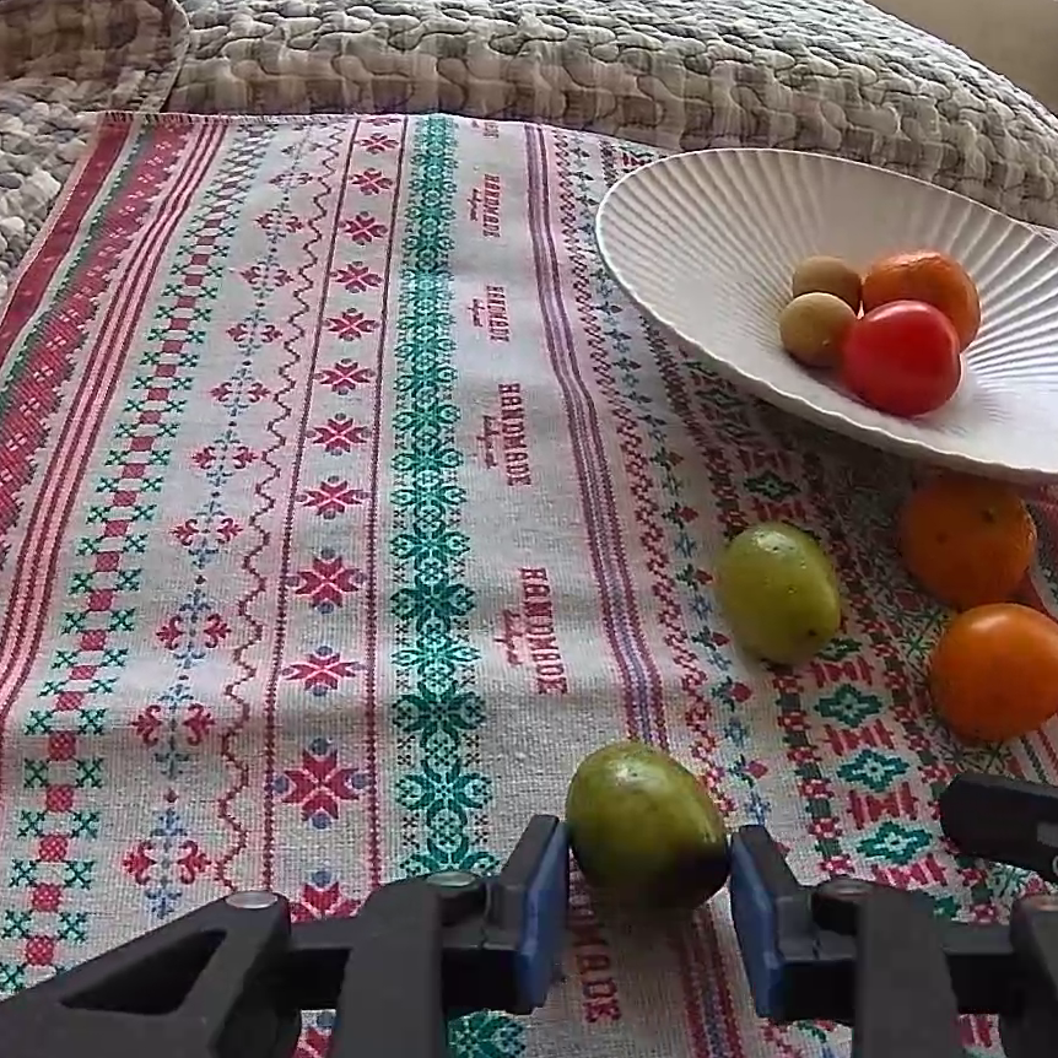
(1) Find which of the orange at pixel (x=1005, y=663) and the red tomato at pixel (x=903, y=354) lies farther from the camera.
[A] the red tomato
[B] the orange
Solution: [A] the red tomato
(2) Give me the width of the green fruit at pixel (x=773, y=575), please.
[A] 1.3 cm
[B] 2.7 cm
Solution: [B] 2.7 cm
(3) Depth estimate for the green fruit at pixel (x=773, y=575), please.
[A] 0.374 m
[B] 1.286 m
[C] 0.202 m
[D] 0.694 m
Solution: [C] 0.202 m
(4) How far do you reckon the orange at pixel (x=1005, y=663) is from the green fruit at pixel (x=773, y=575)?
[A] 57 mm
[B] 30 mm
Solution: [A] 57 mm
